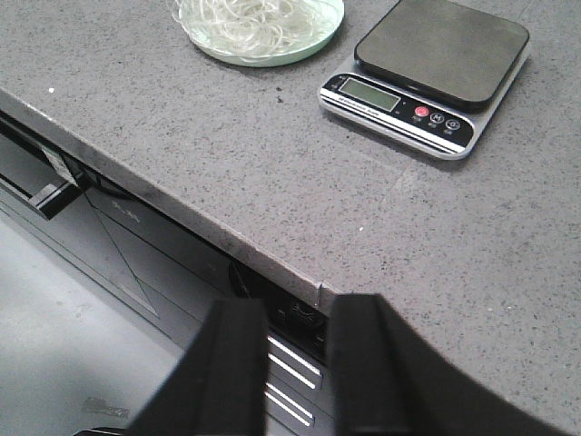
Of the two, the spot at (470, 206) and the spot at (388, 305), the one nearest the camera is the spot at (388, 305).
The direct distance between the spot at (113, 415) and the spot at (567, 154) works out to forty-four inches.
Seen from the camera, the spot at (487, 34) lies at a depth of seventeen inches.
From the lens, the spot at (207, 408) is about three inches away.
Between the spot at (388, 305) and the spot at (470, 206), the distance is eleven inches.
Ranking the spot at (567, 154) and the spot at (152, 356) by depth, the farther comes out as the spot at (152, 356).
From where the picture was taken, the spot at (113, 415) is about forty-four inches away.
